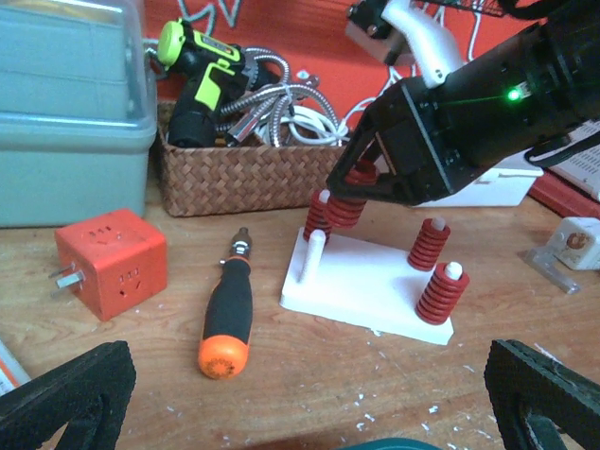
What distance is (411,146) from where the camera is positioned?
0.20 meters

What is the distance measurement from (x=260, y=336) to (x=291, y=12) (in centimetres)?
46.6

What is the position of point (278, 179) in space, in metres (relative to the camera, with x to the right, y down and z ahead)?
(-0.025, -0.055, 0.444)

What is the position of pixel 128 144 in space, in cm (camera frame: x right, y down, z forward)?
(-15.4, -7.2, 33.3)

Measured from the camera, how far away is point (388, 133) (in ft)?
0.67

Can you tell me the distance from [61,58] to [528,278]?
0.54 m

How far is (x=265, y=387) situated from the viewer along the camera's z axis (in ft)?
0.88

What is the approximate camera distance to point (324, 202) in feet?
1.25

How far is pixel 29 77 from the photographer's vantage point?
0.29 m

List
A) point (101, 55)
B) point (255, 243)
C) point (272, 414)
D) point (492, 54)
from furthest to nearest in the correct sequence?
1. point (255, 243)
2. point (101, 55)
3. point (272, 414)
4. point (492, 54)

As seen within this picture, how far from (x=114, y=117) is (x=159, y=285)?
0.501ft

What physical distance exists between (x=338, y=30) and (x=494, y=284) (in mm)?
432

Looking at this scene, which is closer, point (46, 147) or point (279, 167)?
point (46, 147)

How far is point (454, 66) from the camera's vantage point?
20.8cm

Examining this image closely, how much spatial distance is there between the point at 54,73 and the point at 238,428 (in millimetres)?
305

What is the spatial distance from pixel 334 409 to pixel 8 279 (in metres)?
0.28

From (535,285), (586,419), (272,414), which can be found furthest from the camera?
(535,285)

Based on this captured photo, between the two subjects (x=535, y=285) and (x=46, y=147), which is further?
(x=535, y=285)

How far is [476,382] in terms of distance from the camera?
30.3 centimetres

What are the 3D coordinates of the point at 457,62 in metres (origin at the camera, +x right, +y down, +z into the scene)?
(0.092, -0.095, 0.213)

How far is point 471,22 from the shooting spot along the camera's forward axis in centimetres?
62.2

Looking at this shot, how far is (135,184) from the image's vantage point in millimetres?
365

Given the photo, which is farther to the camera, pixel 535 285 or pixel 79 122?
pixel 535 285
